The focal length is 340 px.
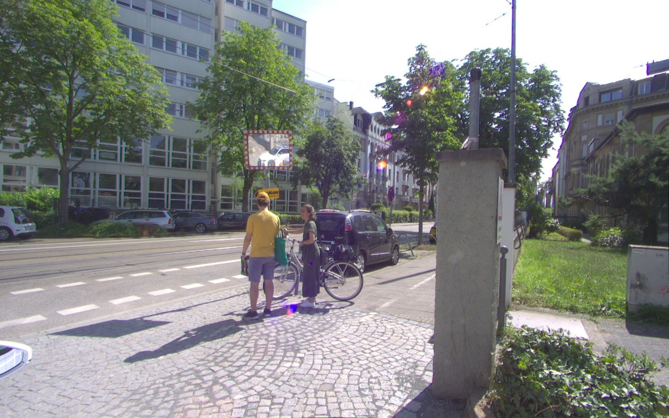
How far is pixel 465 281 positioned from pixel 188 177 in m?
30.0

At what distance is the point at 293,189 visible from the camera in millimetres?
44573

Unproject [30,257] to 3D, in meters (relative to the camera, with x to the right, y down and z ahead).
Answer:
(-8.94, 1.19, 10.03)

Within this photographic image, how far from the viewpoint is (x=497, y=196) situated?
263 cm

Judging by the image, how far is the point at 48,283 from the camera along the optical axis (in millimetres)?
6902

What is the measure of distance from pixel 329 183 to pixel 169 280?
3454 centimetres

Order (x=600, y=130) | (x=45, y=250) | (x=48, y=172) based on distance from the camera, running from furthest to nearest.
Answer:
(x=600, y=130) → (x=48, y=172) → (x=45, y=250)

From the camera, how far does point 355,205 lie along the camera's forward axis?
59.2 m

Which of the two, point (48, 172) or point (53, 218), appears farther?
point (48, 172)

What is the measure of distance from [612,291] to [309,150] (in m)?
36.4

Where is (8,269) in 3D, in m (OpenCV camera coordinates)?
(-7.68, 1.23, 8.04)

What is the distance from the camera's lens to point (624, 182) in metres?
15.5

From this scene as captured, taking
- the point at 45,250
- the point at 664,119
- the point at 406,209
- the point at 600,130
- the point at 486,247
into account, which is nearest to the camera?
the point at 486,247

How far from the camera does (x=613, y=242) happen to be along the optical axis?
1672 centimetres

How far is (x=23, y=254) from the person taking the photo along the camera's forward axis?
1058cm

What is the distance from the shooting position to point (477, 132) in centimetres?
290

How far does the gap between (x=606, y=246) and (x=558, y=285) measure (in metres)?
13.4

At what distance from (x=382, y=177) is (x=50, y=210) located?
179ft

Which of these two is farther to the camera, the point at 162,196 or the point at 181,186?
the point at 181,186

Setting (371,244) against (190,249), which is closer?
(371,244)

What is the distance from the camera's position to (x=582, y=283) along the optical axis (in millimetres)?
6666

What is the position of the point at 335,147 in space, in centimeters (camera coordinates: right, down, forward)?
(1, -756, 3949)

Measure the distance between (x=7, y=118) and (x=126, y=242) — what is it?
797cm
